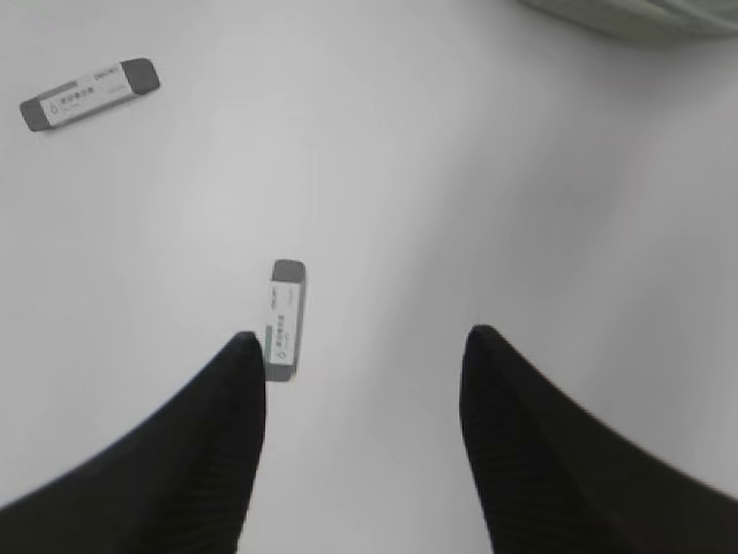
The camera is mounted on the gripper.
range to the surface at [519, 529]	87 mm
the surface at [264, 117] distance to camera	277 mm
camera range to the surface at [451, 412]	308 mm
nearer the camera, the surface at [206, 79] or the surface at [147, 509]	The surface at [147, 509]
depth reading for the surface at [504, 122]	277 mm
